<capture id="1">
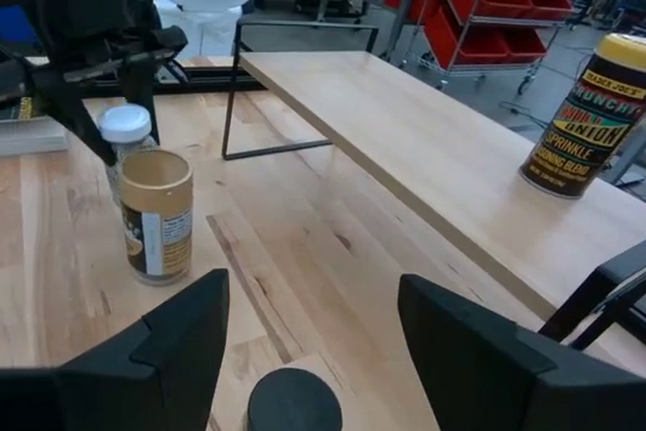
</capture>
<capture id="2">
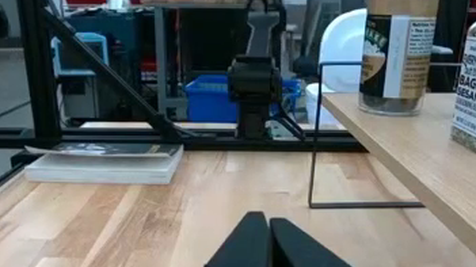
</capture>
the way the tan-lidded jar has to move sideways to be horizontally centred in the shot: left.
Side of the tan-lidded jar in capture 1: left.
